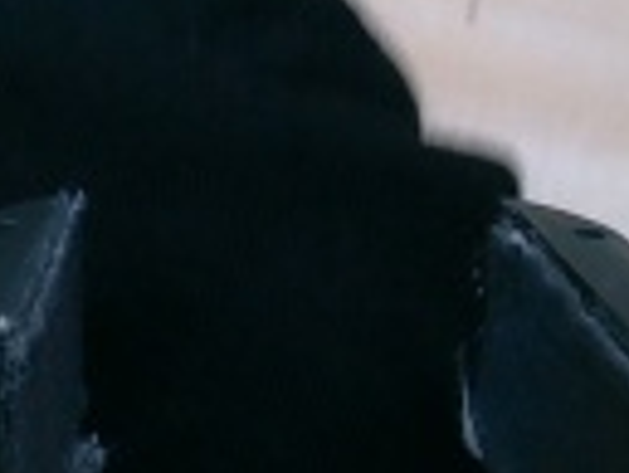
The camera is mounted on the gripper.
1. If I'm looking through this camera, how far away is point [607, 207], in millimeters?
147 mm
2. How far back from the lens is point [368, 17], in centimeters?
15.9 cm
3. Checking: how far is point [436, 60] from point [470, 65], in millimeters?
5 mm
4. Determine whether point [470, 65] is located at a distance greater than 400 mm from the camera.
no
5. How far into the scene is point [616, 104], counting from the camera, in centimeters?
15.5 cm
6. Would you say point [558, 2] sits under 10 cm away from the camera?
no
